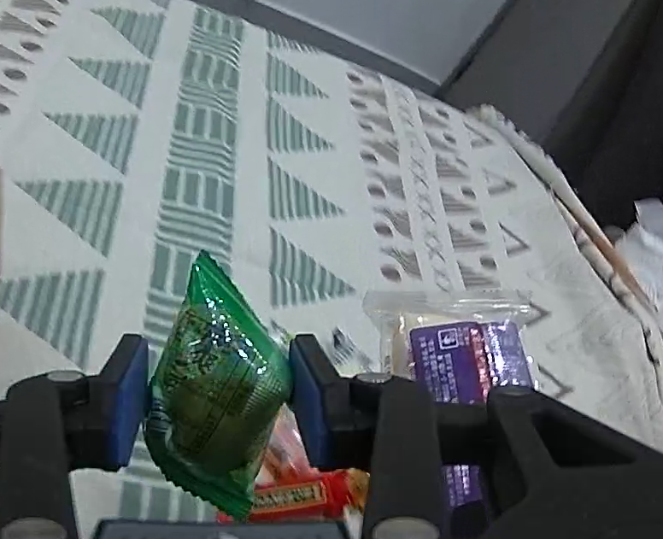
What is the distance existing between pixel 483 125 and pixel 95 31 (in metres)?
0.474

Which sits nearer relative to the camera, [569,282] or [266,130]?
[266,130]

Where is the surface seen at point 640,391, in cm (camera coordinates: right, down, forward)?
(28.3, 11.5, 52.3)

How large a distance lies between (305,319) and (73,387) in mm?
323

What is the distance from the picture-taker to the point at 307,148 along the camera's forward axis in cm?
54.0

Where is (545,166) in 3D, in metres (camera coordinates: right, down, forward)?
(0.263, -0.117, 0.737)

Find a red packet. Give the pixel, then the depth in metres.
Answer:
[302, 494], 0.302 metres

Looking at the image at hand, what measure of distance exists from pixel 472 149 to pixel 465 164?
0.153 feet

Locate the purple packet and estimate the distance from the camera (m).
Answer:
(469, 345), 0.186 m

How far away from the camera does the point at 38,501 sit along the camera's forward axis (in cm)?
6.5

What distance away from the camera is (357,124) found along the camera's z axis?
1.975ft

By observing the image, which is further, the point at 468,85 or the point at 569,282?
the point at 468,85

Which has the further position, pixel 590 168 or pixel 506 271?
pixel 590 168

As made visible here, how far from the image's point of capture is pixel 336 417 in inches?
4.25

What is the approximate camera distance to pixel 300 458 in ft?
1.084

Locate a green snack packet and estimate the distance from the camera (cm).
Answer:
[217, 371], 13.7 cm

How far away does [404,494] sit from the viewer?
74 millimetres

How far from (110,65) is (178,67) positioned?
0.210ft

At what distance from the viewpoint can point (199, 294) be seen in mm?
146

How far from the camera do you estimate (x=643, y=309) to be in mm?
601
